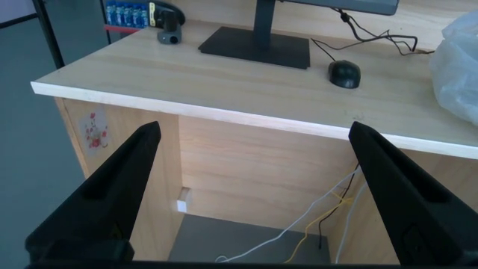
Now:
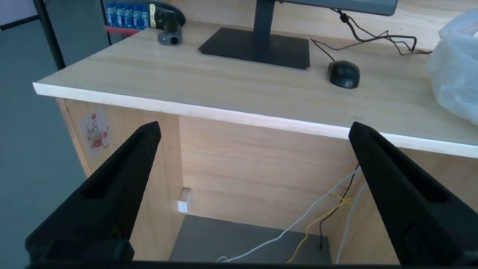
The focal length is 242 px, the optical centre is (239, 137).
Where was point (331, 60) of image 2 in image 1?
[332, 60]
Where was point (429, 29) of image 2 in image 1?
[430, 29]
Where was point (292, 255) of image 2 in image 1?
[291, 254]
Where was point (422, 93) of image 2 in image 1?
[423, 93]
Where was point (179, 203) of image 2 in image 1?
[178, 203]
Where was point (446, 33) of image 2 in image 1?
[449, 32]
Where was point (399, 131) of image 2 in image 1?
[399, 132]
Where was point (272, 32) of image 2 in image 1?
[272, 31]
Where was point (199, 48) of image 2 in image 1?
[199, 48]
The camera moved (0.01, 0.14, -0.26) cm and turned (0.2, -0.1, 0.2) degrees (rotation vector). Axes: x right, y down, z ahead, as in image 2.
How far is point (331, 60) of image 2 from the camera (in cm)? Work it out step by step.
Match in image 1: (332, 60)
Lens distortion: small
With the camera's turn undone = (332, 60) rotated by (-0.2, 0.1, -0.2) degrees = (332, 61)
Shift in x = 332 - 331 = 1 px, too small to triangulate
Depth by eye: about 53.3 cm
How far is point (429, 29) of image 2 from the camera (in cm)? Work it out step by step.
Match in image 1: (430, 29)
Lens distortion: small
With the camera's turn undone = (430, 29) rotated by (-0.2, 0.1, -0.2) degrees = (430, 29)
Shift in x = 430 - 429 = 1 px, too small to triangulate
Depth by eye: about 67.4 cm
